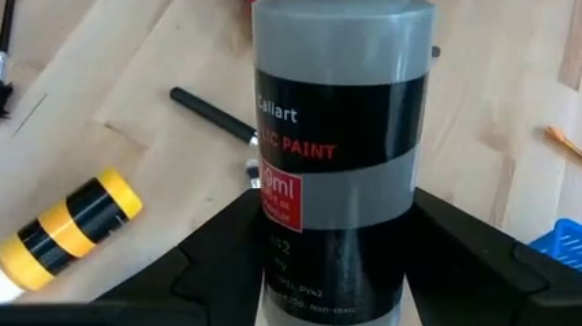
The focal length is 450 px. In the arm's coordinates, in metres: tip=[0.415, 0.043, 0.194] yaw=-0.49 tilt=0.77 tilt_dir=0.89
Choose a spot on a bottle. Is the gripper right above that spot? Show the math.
Bottle: pixel (342, 27)
Where the gripper would land: (342, 211)
Error right in the image ≈ -0.012 m
Error up in the image ≈ 0.018 m
Image right, in the arm's axes = (cos(yaw), sin(yaw)) = (cos(-0.49), sin(-0.49)) = (0.882, -0.471)
Image up, in the arm's axes = (-sin(yaw), cos(yaw)) = (0.471, 0.882)
Move = error right · image right + error up · image up = -0.012 · (0.882, -0.471) + 0.018 · (0.471, 0.882) = (-0.002, 0.022) m
Target = tip + move = (0.415, 0.043) + (-0.002, 0.022) = (0.413, 0.065) m
Length of the move = √((-0.002)² + 0.022²) = 0.022 m
Lined up (within 0.02 m)? 0.022 ≥ 0.02, so no
